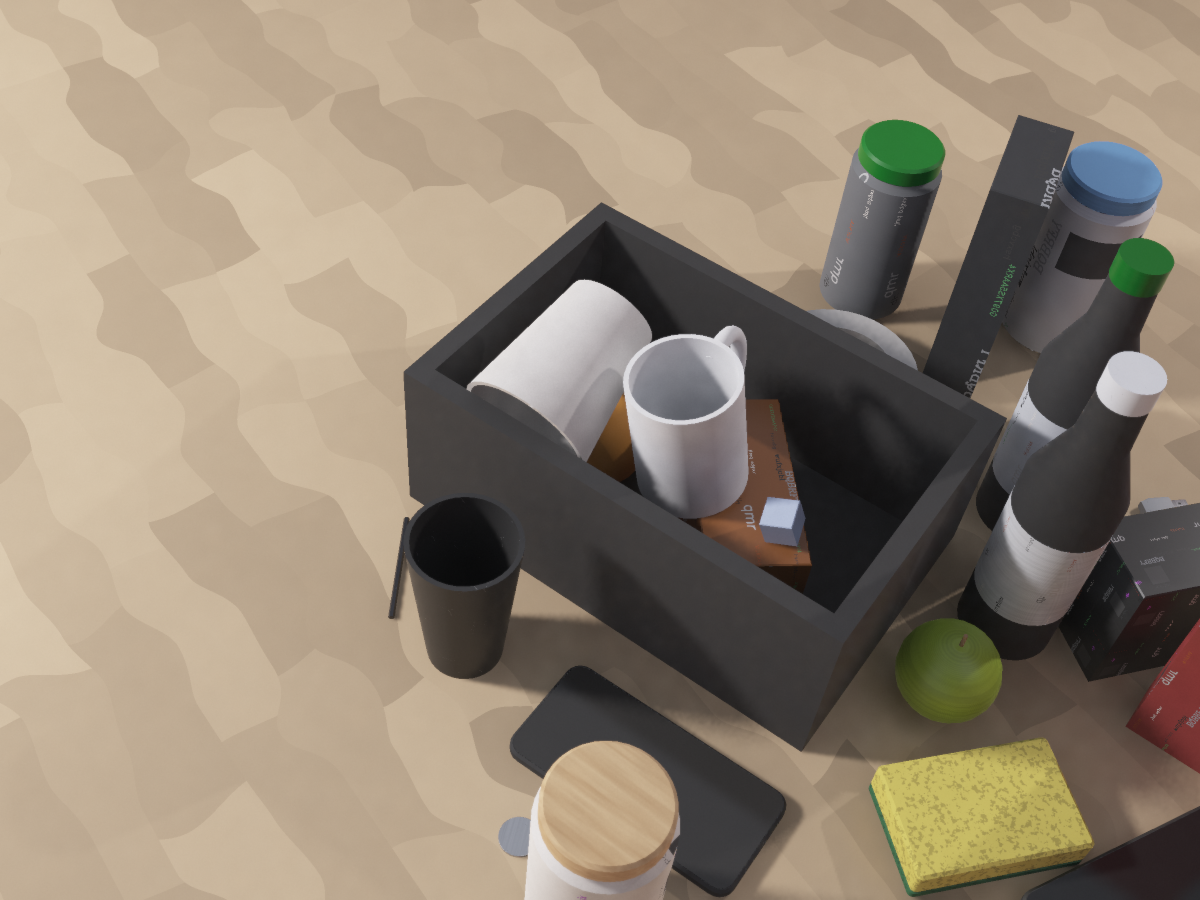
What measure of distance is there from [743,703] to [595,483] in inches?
6.40

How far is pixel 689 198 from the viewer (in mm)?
1130

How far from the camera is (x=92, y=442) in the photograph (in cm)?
92.8

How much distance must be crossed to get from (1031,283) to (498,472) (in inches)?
16.97

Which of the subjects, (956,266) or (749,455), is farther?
(956,266)

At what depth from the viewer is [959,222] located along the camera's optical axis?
1.135m

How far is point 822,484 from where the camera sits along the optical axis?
0.946m

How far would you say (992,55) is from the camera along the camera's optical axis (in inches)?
50.76

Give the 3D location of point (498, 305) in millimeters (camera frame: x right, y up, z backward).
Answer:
(-63, 89, -867)

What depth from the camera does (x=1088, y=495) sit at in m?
0.754

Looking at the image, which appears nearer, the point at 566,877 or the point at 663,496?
the point at 566,877

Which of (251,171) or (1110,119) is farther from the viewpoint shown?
(1110,119)

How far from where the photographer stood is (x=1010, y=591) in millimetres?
825

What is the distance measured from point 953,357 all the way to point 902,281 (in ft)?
0.257

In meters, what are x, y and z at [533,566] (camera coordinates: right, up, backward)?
(-0.042, -0.073, -0.876)

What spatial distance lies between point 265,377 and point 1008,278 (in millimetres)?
507

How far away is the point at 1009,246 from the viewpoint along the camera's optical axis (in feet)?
2.949

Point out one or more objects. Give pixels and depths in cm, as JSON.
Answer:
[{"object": "phone", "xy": [700, 774], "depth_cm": 79.7}, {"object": "cube", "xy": [782, 521], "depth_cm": 80.3}]
